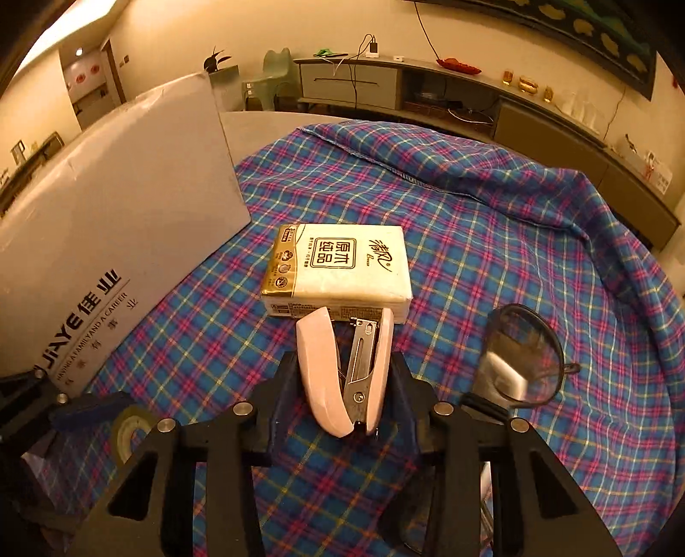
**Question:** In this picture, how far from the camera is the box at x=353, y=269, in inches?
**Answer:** Around 5.0 inches

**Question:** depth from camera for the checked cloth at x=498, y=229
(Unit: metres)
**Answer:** Around 0.176 metres

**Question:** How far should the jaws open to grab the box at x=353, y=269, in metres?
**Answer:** Around 0.071 metres

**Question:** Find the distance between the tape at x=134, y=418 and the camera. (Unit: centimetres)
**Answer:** Around 10.4 centimetres

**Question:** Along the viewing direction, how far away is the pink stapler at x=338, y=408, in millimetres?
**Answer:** Around 96 millimetres

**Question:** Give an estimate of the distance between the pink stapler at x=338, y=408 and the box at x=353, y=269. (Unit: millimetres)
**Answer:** Around 65 millimetres

